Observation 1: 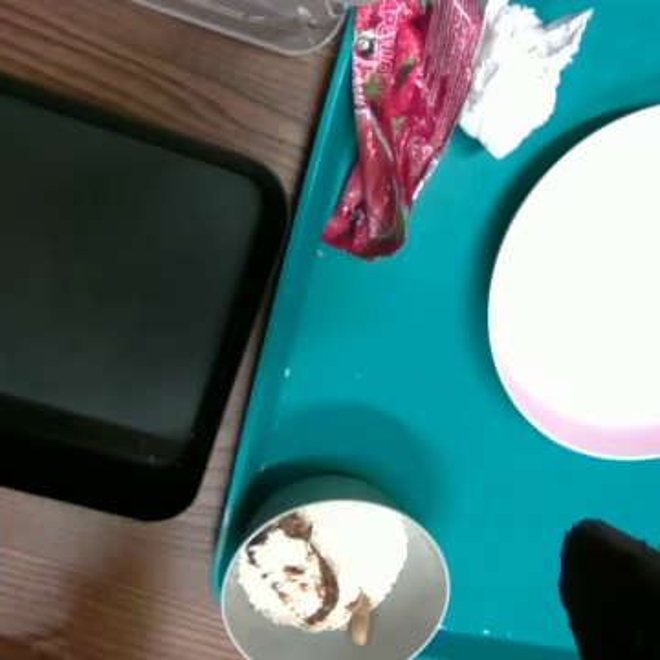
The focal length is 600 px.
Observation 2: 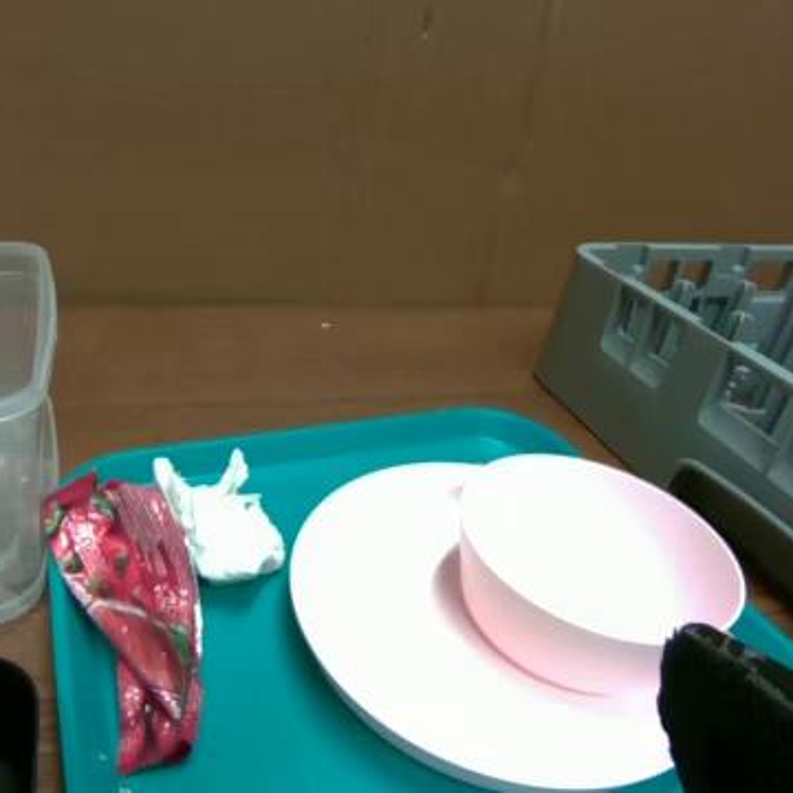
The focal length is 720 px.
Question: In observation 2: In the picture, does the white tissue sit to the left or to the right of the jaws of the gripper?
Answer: Left.

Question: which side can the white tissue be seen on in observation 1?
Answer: Right.

